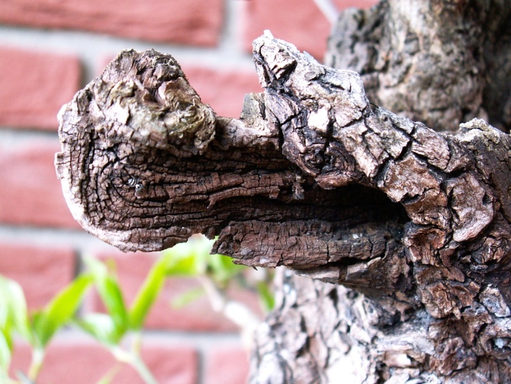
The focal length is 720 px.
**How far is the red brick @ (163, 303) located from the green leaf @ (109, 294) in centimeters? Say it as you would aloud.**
Fourteen centimetres.

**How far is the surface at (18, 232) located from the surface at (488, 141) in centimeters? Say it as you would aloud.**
Thirty-eight centimetres.

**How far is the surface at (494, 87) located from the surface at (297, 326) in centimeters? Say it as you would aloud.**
Seventeen centimetres.

